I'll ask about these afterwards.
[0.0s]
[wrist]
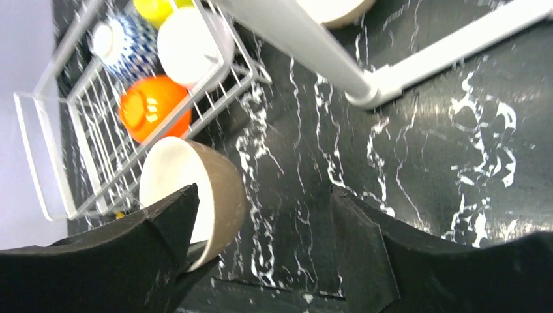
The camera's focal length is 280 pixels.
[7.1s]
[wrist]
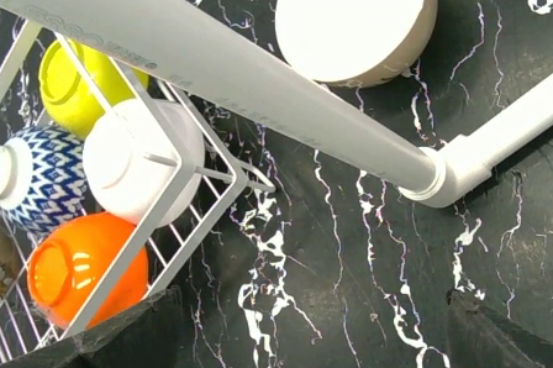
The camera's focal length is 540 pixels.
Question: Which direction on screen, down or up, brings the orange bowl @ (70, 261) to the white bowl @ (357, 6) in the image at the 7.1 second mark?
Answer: up

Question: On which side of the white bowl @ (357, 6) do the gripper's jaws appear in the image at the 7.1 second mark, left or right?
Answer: left

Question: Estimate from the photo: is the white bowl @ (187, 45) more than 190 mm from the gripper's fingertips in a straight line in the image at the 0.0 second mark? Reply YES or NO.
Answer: YES

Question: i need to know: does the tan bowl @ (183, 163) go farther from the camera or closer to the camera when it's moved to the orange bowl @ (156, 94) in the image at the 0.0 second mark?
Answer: farther

